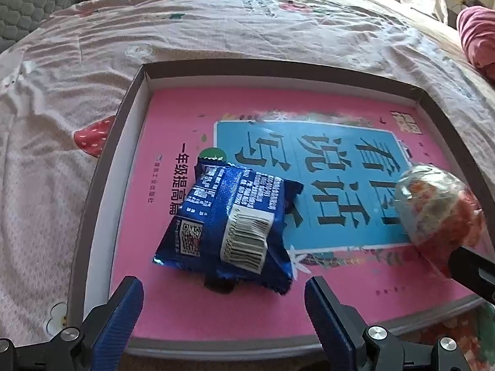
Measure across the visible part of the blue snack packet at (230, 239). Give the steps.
Actual size ~ 6.4 cm
Opposite edges: (220, 278), (249, 168)
Size in pixels = sqrt((249 - 220)**2 + (278 - 168)**2) = 114 px
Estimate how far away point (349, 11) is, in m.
0.441
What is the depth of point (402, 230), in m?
0.157
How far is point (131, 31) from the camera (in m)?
0.309
